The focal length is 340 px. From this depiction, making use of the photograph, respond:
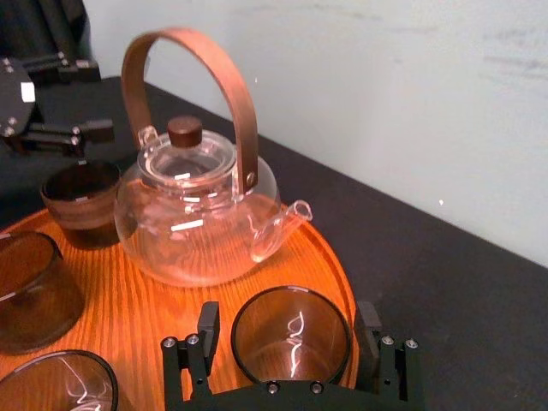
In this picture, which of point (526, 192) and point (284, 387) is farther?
point (526, 192)

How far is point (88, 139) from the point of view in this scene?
27.3cm

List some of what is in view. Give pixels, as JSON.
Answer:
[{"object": "darker banded glass", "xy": [81, 201]}]

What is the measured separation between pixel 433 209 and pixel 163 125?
1.394 ft

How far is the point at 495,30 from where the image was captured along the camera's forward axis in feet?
0.903

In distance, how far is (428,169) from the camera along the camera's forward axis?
36.8 cm

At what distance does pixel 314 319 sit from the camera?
0.201 meters

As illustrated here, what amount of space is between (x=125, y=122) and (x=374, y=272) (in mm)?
467

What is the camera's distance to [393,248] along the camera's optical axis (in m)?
0.333

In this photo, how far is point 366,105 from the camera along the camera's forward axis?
38.7 centimetres

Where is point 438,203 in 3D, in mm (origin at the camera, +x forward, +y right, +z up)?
(377, 183, 8)

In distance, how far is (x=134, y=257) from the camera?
276 mm

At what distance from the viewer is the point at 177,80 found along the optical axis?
2.127ft

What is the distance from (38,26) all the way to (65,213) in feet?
2.495

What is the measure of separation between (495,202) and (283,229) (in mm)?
230

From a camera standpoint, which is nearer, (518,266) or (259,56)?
(518,266)

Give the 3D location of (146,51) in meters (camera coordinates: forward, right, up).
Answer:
(0.248, -0.096, 0.118)

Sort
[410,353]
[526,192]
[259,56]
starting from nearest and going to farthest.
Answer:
1. [410,353]
2. [526,192]
3. [259,56]
